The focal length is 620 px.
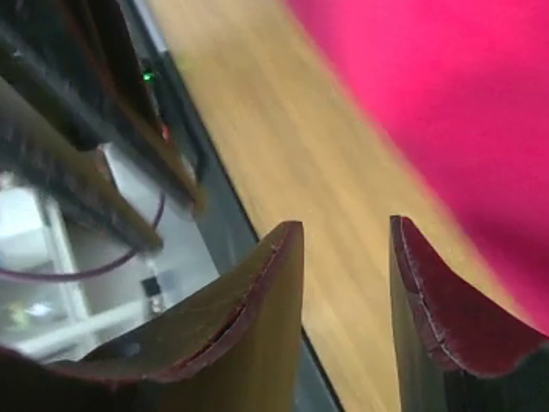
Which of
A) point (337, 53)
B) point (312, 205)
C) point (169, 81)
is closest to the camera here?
point (337, 53)

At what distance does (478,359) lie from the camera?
0.066 m

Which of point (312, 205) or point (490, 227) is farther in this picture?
point (312, 205)

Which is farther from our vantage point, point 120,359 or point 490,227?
point 490,227

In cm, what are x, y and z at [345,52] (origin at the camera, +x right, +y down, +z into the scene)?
(2.8, -6.0, 23.7)

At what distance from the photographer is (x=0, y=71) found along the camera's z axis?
0.521ft

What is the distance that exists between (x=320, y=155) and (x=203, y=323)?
21.4 cm

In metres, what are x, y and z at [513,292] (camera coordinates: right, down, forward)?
(0.075, 0.028, 0.188)

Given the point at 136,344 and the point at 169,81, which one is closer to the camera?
the point at 136,344

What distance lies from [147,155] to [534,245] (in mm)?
111

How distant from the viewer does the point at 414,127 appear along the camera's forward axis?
20.9cm

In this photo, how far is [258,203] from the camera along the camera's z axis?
41.1 centimetres

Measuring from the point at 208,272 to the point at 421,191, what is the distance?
41.0 cm

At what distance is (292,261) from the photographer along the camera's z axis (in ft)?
0.419

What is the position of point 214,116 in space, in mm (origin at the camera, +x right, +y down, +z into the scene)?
(-41, -64, 441)

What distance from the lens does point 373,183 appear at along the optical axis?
0.256 metres

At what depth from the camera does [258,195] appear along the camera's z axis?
0.406 metres

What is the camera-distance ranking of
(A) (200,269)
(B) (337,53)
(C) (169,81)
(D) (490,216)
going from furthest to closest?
(A) (200,269), (C) (169,81), (B) (337,53), (D) (490,216)

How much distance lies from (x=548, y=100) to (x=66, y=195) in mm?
124

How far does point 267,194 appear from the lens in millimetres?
388

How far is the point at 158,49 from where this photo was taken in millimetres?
536

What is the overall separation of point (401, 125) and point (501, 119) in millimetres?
51

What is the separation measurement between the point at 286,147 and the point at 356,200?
0.237ft
